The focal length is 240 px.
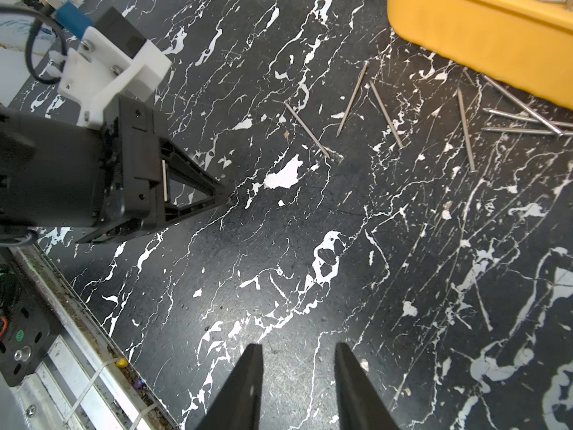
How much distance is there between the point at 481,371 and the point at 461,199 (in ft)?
0.366

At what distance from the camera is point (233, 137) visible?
260 mm

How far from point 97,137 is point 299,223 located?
0.484 feet

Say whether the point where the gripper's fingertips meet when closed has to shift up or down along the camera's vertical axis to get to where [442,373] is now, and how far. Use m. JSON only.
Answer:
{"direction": "down", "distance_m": 0.050}

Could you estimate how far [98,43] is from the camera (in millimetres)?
172

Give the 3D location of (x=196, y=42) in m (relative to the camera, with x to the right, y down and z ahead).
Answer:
(-0.113, -0.203, 0.312)

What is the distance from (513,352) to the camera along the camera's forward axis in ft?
0.492

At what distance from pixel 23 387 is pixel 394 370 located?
360 millimetres

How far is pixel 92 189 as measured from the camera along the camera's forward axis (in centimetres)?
14.0

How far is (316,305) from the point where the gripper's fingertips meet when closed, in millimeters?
103

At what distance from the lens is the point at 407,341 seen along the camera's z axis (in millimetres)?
169

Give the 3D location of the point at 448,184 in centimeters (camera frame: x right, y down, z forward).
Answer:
(13.0, -2.3, 18.6)

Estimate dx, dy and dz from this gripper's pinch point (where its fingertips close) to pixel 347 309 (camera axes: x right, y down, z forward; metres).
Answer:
(0.043, 0.018, 0.092)

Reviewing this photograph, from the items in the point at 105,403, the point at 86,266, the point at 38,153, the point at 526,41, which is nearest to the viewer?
the point at 38,153

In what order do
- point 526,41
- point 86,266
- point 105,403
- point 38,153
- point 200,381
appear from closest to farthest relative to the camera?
point 38,153, point 526,41, point 200,381, point 105,403, point 86,266

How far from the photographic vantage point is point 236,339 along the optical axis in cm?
20.7

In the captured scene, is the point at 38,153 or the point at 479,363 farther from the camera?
the point at 479,363

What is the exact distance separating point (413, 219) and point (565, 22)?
0.133 m

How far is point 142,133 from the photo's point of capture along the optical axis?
0.141m

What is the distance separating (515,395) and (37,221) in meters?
0.299

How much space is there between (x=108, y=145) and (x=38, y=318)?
0.797 ft

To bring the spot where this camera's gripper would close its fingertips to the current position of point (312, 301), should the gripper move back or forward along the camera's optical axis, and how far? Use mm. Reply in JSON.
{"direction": "forward", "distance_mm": 101}

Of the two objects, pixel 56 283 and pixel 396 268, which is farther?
pixel 56 283

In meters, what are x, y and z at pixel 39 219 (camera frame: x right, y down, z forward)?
(-0.132, 0.002, 0.135)

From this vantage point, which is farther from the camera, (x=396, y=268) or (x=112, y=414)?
(x=112, y=414)

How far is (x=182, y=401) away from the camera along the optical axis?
0.207m

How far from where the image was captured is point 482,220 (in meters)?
0.173
